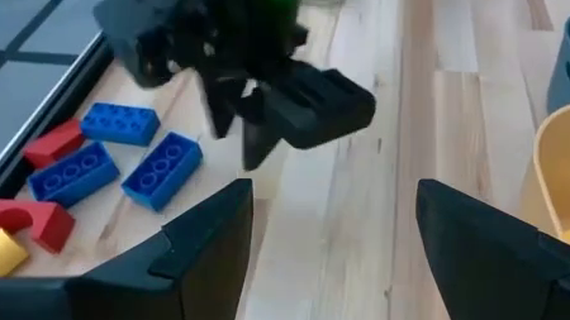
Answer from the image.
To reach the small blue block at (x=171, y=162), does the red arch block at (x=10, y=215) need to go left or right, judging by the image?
right
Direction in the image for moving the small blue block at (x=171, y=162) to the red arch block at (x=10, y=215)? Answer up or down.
down
